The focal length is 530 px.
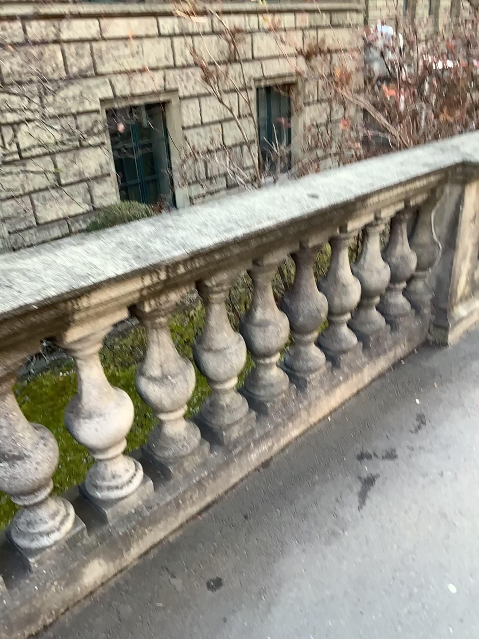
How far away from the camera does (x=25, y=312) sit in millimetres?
1197

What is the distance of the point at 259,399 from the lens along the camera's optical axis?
84.7 inches

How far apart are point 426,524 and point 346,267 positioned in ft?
3.63

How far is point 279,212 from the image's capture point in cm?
177

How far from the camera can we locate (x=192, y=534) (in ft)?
6.17

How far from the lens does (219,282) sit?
179cm

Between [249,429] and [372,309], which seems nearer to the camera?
[249,429]

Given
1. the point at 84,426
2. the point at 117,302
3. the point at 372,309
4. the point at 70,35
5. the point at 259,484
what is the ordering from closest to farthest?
the point at 117,302
the point at 84,426
the point at 70,35
the point at 259,484
the point at 372,309

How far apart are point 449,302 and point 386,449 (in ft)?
3.81

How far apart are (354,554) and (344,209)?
124 centimetres

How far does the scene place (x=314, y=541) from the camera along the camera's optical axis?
1.84 meters

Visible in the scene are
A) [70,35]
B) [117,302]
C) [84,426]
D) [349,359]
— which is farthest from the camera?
[349,359]

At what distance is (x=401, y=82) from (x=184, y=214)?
2.45 m

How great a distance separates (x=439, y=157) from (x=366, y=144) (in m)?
0.83

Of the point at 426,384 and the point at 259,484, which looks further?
the point at 426,384

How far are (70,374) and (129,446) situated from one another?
0.83 meters

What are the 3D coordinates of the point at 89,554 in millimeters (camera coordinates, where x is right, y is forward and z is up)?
(-464, 1647, -754)

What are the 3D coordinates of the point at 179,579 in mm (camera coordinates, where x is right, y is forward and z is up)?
(-192, 1718, -868)

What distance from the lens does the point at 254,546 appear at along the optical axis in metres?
1.82

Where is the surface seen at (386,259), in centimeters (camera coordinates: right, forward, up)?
(76, 269, 27)

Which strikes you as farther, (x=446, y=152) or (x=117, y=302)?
(x=446, y=152)

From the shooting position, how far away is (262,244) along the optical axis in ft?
5.69

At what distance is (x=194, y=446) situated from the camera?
1.93m
